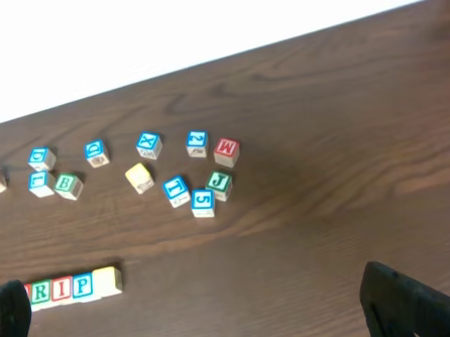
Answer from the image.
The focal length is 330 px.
<question>Need depth of the block @ [139, 177] from the camera.</question>
<answer>49.8 centimetres</answer>
<question>Left or right of the gripper: the block @ [139, 177]?</question>
<answer>left</answer>
